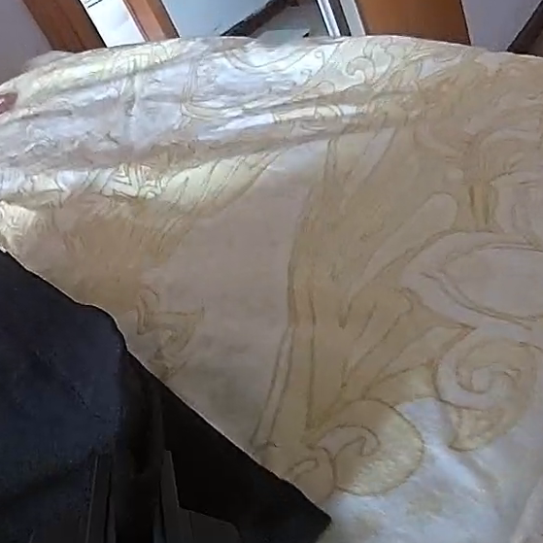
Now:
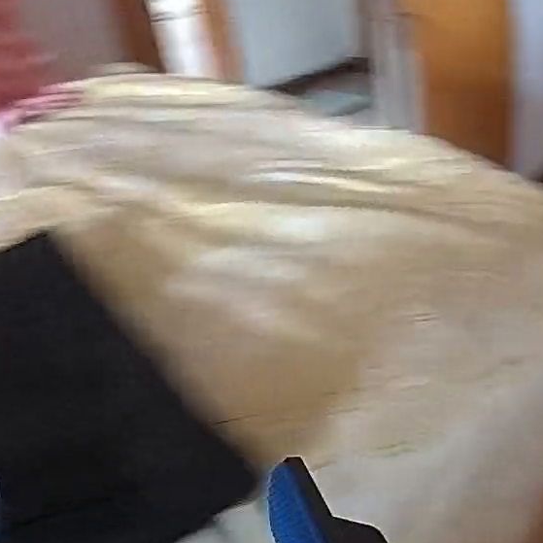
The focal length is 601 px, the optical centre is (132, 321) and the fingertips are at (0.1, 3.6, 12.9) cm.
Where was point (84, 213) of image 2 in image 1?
[42, 219]
